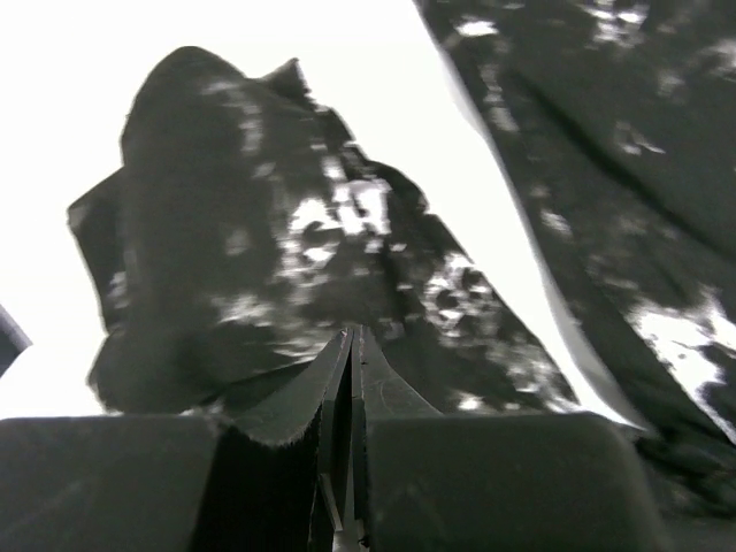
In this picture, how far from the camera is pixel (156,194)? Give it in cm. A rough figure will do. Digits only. 23
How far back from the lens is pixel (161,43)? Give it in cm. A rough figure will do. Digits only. 33
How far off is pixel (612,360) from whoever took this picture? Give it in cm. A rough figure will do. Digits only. 22
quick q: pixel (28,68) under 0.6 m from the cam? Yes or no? Yes.
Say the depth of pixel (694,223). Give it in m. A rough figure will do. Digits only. 0.22
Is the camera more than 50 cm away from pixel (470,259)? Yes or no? No.
